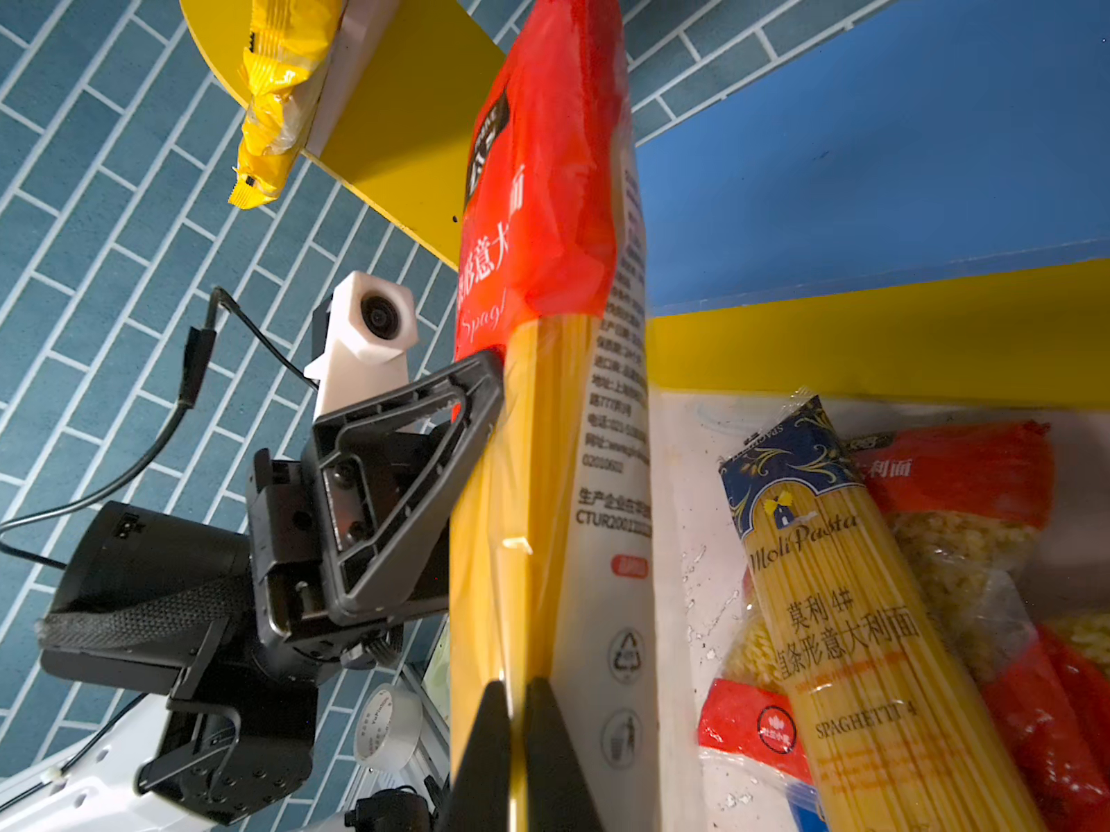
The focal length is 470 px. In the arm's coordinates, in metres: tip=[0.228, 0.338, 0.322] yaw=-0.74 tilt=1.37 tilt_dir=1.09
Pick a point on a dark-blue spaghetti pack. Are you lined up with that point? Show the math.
Dark-blue spaghetti pack: at (844, 612)
Where the gripper would land if lowered vertically: (906, 812)
Error right in the picture ≈ 0.011 m (measured in the arm's xy plane; from this camera angle, the point appears left of the landing spot)
Error up in the picture ≈ 0.079 m
Picture right, in the arm's axes = (cos(yaw), sin(yaw)) = (cos(-0.74), sin(-0.74)) = (0.738, -0.674)
Picture up, in the arm's axes = (-sin(yaw), cos(yaw)) = (0.674, 0.738)
Move = error right × picture right + error up × picture up = 0.011 × (0.738, -0.674) + 0.079 × (0.674, 0.738) = (0.061, 0.051) m
Target = tip + move = (0.228, 0.338) + (0.061, 0.051) = (0.289, 0.389) m
Length of the move = √(0.061² + 0.051²) = 0.080 m
Lined up (within 0.02 m)? 0.080 ≥ 0.02, so no
